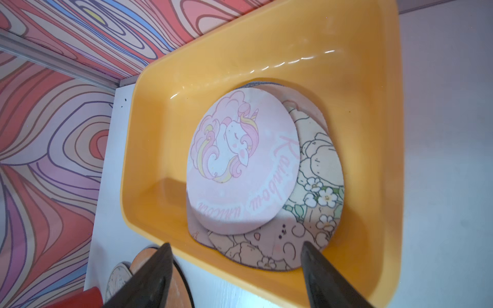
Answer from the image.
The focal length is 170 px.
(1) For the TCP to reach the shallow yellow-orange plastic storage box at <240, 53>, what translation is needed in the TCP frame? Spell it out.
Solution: left by zero centimetres, then up by ten centimetres, then forward by twenty centimetres
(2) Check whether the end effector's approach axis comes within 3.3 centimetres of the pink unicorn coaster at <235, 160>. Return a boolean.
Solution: true
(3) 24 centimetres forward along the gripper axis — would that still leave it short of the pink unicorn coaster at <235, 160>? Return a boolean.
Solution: false
